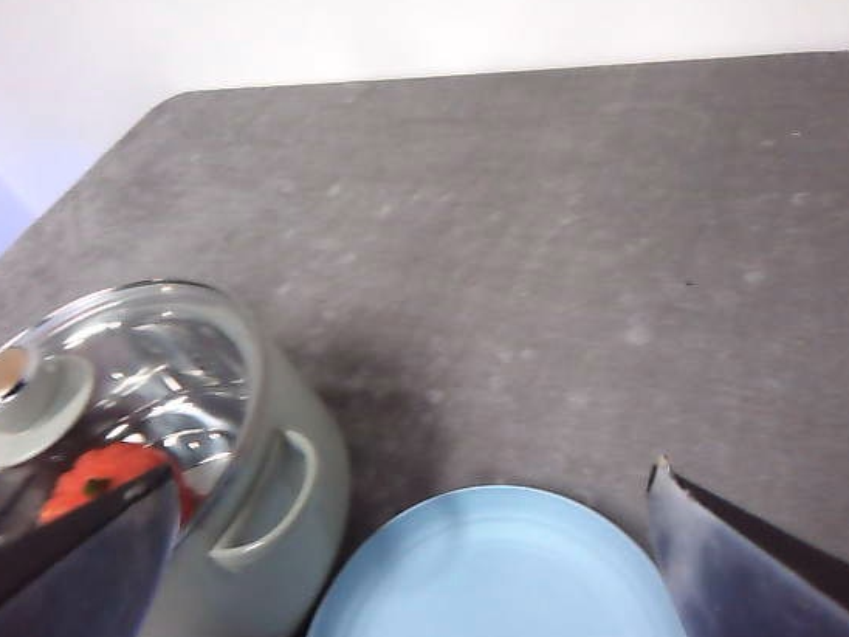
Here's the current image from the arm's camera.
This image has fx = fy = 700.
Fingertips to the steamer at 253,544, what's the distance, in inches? 8.4 in.
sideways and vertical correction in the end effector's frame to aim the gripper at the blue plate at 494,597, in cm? Right: 4.6 cm, down: 20.1 cm.
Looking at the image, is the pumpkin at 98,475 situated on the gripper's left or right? Left.
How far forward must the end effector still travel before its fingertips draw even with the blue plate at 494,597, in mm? 201 mm.
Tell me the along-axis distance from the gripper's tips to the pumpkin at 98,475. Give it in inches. 9.2 in.
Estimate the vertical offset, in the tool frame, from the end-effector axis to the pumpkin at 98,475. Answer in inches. Down: 5.5 in.
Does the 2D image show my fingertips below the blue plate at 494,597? No.
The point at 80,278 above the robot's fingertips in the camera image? Yes.
